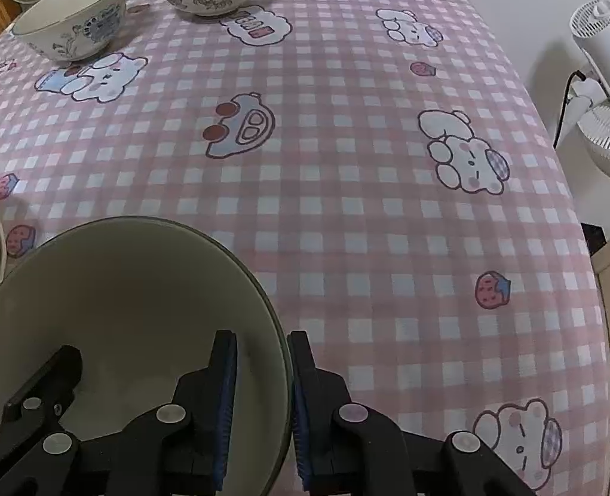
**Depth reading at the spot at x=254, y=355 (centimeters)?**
10.9 cm.

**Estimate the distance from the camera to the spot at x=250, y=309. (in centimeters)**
11.1 cm.

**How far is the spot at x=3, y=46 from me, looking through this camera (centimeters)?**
33.7 cm.

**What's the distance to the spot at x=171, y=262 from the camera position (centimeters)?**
12.8 cm.

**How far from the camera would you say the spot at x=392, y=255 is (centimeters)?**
19.8 cm.

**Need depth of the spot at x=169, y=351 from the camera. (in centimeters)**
14.0 cm.

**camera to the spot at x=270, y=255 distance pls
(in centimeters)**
19.5 cm.

